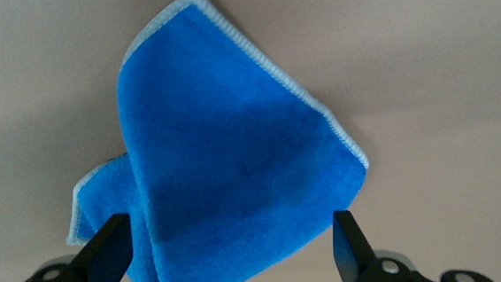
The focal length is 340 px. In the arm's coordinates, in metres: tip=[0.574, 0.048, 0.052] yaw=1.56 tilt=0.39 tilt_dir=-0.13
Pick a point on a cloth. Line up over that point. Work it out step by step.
Cloth: at (237, 168)
Where the gripper would land: (233, 216)
Offset right in the picture ≈ 0.001 m
Offset up in the picture ≈ 0.011 m
Picture right, in the arm's axes = (cos(yaw), sin(yaw)) = (cos(1.56), sin(1.56)) = (0.011, 1.000)
Picture up, in the arm's axes = (-sin(yaw), cos(yaw)) = (-1.000, 0.011)
Move = offset right * picture right + offset up * picture up = 0.001 * (0.011, 1.000) + 0.011 * (-1.000, 0.011) = (-0.011, 0.001) m
New position = tip + move = (0.574, 0.048) + (-0.011, 0.001) = (0.563, 0.049) m
Distance to move = sqrt((-0.011)^2 + 0.001^2) = 0.011 m
Lined up before the move (within 0.02 m)? 0.011 < 0.02, so yes
